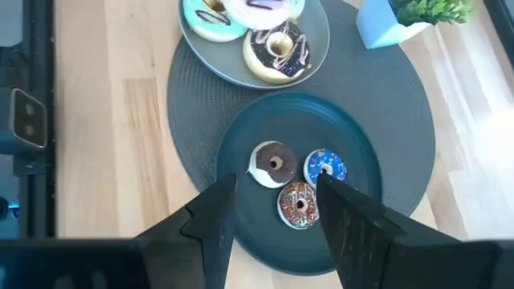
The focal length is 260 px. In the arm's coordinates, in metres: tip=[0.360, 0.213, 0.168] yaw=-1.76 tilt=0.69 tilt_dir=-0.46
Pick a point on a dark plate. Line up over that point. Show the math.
Dark plate: pixel (241, 233)
Going straight down, the gripper lands at: (230, 211)
Error right in the picture ≈ 0.009 m
Error up in the picture ≈ -0.022 m
Picture right, in the arm's axes = (cos(yaw), sin(yaw)) = (cos(-1.76), sin(-1.76)) = (-0.188, -0.982)
Picture up, in the arm's axes = (-sin(yaw), cos(yaw)) = (0.982, -0.188)
Move = error right × picture right + error up × picture up = 0.009 × (-0.188, -0.982) + (-0.022) × (0.982, -0.188) = (-0.023, -0.005) m
New position = tip + move = (0.360, 0.213) + (-0.023, -0.005) = (0.337, 0.208) m
Length of the move = √((-0.023)² + (-0.005)²) = 0.024 m
Lined up before the move (within 0.02 m)? 0.024 ≥ 0.02, so no
